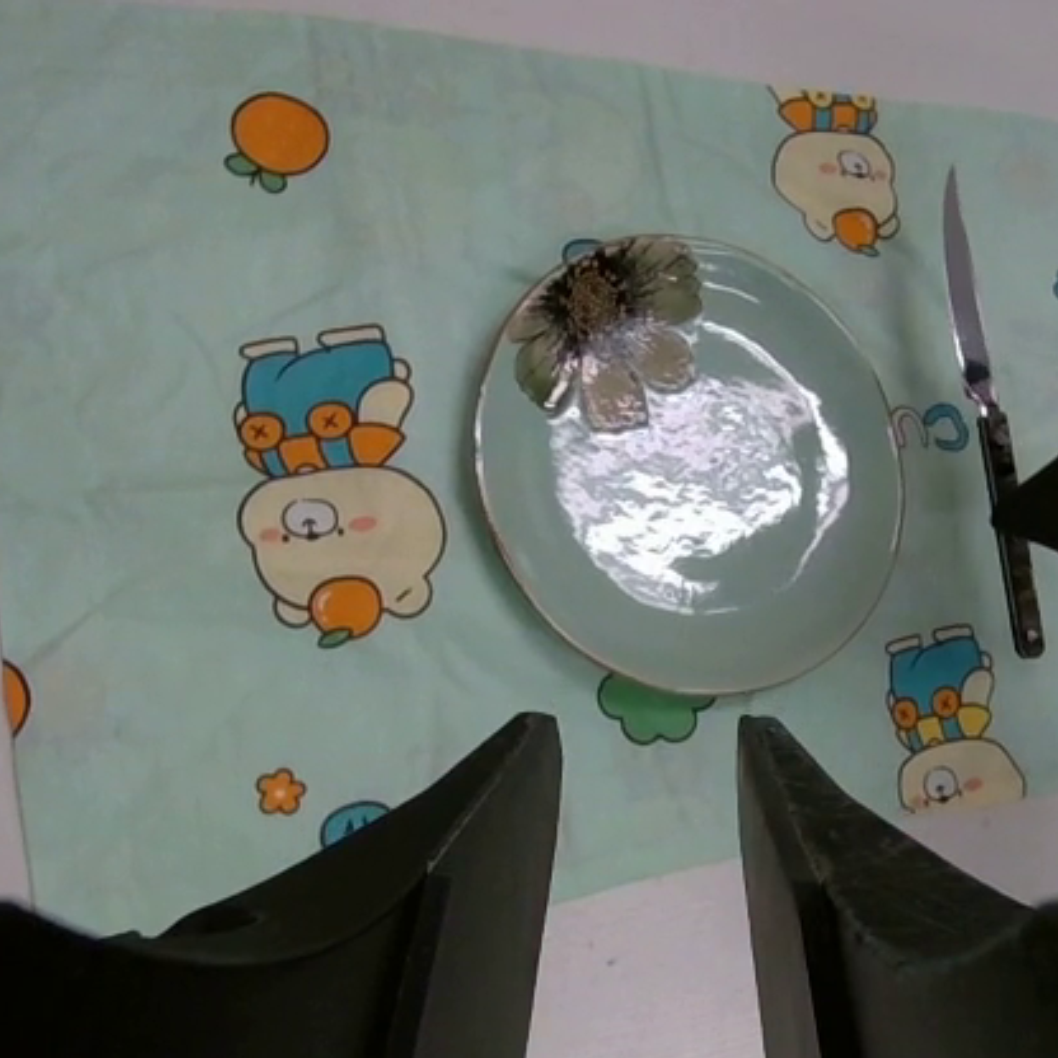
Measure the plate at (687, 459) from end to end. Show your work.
Real size ~ 19.9 cm
Endpoints: (689, 240), (689, 693)
Size in the image = 693 - 240 = 453 px
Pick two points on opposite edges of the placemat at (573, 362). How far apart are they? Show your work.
Real size ~ 35.6 cm
Endpoints: (538, 52), (632, 879)
Size in the image = sqrt((632 - 538)**2 + (879 - 52)**2) = 832 px
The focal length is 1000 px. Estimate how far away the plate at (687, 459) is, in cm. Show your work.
Distance = focal length * real size / size in the image = 1000 * 19.9 / 453 = 43.9 cm
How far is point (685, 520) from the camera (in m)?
0.427
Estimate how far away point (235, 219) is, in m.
0.370
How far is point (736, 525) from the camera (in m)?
0.437
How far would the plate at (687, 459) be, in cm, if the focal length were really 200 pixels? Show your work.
Distance = focal length * real size / size in the image = 200 * 19.9 / 453 = 8.8 cm
